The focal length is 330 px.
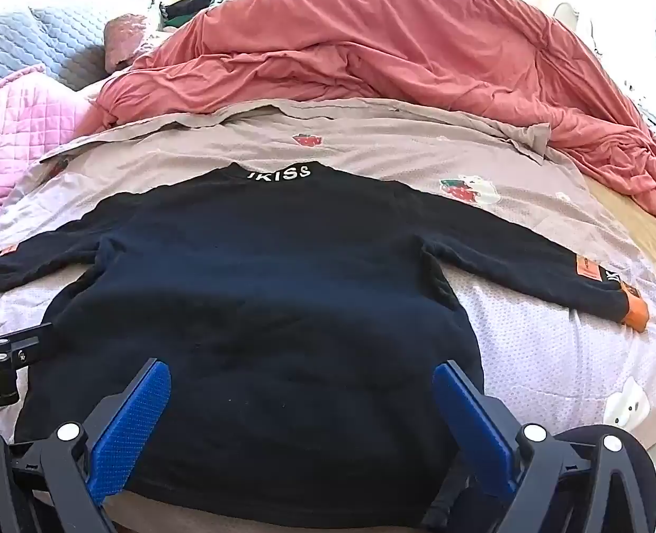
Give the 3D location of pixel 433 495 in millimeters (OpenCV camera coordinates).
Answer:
(81, 165, 185)

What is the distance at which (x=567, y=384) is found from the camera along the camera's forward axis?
0.231 meters

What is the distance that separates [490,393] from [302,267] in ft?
0.714

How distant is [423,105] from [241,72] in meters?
0.429

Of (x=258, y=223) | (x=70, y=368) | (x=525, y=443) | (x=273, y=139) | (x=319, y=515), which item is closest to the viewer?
(x=525, y=443)

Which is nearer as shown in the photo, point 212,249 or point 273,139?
point 212,249

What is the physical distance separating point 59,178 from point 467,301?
2.473ft

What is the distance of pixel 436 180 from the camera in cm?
48.1

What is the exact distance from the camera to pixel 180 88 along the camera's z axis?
0.627 metres

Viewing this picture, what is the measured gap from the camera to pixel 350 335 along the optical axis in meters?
0.253

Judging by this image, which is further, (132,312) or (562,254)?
(562,254)

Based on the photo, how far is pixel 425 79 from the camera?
64.5cm

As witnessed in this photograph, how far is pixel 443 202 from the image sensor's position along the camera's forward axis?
429mm

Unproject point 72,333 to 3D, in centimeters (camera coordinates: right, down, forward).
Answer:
(-24.2, 6.3, 23.5)

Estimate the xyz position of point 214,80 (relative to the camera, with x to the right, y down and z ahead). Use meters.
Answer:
(-0.257, -0.439, 0.636)

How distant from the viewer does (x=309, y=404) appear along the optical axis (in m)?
0.221

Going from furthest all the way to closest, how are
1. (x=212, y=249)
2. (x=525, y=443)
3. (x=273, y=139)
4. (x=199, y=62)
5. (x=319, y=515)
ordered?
(x=199, y=62) → (x=273, y=139) → (x=212, y=249) → (x=319, y=515) → (x=525, y=443)

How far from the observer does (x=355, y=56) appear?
2.149ft

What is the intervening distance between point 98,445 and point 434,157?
1.953 ft

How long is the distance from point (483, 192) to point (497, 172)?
0.107 metres

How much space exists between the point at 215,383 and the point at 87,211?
41.3 centimetres

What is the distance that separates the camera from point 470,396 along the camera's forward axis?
8.8cm

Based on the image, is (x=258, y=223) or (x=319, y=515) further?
(x=258, y=223)
